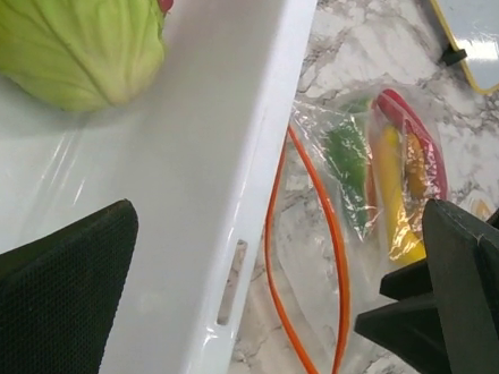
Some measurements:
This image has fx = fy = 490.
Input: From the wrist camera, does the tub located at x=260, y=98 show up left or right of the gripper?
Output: left
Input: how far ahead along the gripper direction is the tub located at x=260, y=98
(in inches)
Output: 4.0 inches
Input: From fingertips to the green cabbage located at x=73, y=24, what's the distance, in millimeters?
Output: 172 millimeters
